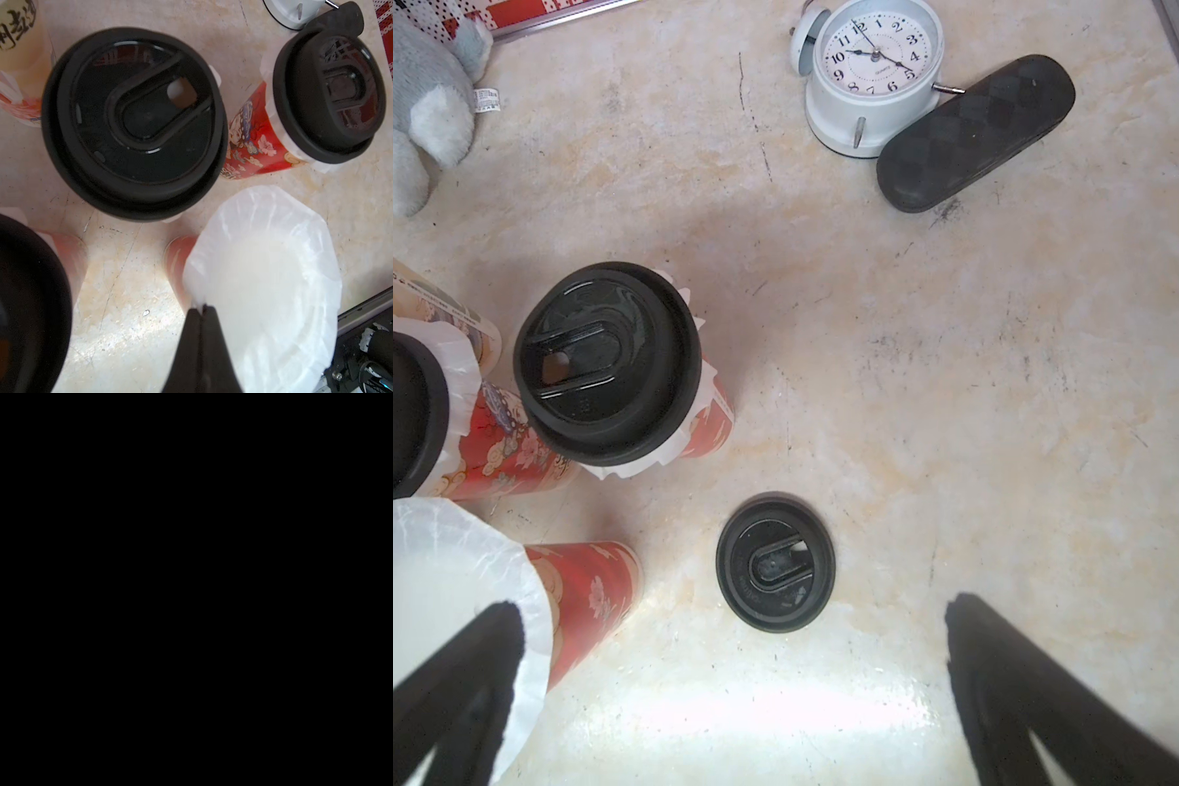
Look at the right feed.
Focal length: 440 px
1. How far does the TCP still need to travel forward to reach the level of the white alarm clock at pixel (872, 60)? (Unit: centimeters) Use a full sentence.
Ignoring sideways offset, the white alarm clock at pixel (872, 60) is ahead of the fingertips along the approach axis by 37.7 centimeters.
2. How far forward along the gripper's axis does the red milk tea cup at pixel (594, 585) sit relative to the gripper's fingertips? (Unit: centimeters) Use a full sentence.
Only counting the approach direction, the red milk tea cup at pixel (594, 585) is forward of the fingertip plane by 12.4 centimeters.
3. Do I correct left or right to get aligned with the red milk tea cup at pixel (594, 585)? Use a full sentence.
Relative to the end effector, the red milk tea cup at pixel (594, 585) falls on the left.
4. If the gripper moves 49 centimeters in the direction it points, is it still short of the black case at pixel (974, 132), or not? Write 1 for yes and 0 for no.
0
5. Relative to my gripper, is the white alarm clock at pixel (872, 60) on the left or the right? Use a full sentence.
Relative to the end effector, the white alarm clock at pixel (872, 60) falls on the right.
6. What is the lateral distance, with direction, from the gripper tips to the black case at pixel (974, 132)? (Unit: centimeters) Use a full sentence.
The side offset from the fingertips to the black case at pixel (974, 132) works out to 19.1 centimeters to the right.
